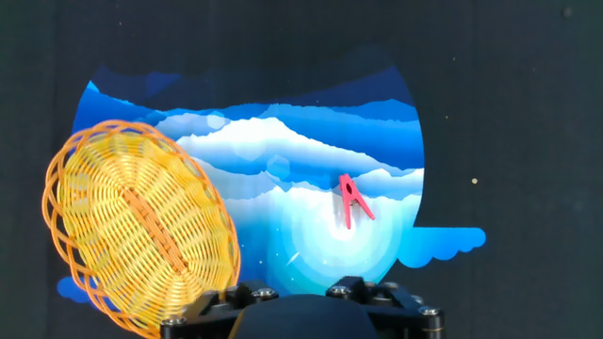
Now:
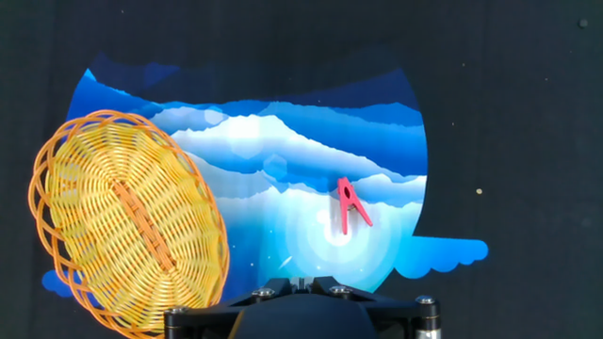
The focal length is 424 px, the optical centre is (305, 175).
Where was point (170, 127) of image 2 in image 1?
[174, 134]
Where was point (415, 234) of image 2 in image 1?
[415, 225]
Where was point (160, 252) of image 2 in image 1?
[172, 255]
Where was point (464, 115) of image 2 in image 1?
[458, 108]
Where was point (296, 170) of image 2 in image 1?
[299, 170]
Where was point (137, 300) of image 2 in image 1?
[151, 302]
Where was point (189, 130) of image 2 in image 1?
[193, 135]
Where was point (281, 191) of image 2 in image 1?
[285, 190]
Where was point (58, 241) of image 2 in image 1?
[73, 249]
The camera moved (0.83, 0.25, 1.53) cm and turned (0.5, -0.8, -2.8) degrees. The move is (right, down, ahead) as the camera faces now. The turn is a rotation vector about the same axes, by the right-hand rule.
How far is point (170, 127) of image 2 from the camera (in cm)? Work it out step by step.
Match in image 1: (174, 134)
Lens distortion: small
With the camera's turn undone = (174, 134) rotated by (-0.5, 0.8, 2.8) degrees = (183, 132)
Disparity in x = 183 - 170 = 13 px
Pixels from centre = 183 - 305 = -122 px
Depth = (focal length * move right - pixels from centre * move ahead) / disparity = (424 * 0.83 - (-122) * 1.53) / 13 = (351.92 - (-186.66)) / 13 = 538.58 / 13 = 41.4 cm
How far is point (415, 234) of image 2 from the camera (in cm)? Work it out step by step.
Match in image 1: (415, 225)
Lens distortion: small
With the camera's turn undone = (415, 225) rotated by (-0.5, 0.8, 2.8) degrees = (419, 234)
Disparity in x = 419 - 415 = 4 px, too small to triangulate
Depth ~ 43.0 cm
